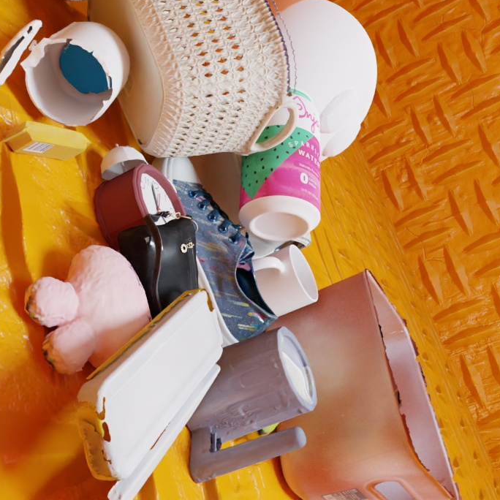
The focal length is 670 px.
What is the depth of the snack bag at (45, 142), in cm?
56.0
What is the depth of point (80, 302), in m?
0.465
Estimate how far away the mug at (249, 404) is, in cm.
59.7
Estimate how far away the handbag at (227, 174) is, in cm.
86.4
